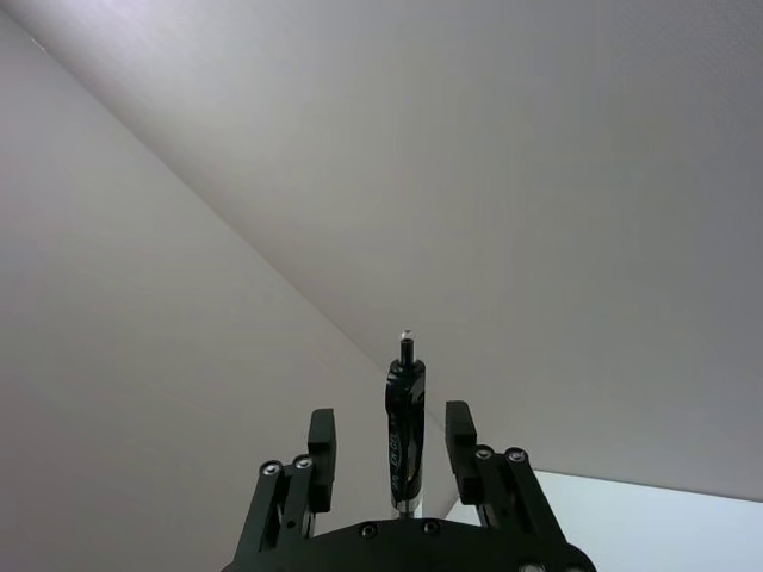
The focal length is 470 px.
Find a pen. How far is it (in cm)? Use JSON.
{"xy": [403, 435], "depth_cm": 15.9}
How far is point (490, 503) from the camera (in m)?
0.129
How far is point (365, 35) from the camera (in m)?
0.328
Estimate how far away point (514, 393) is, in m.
0.569
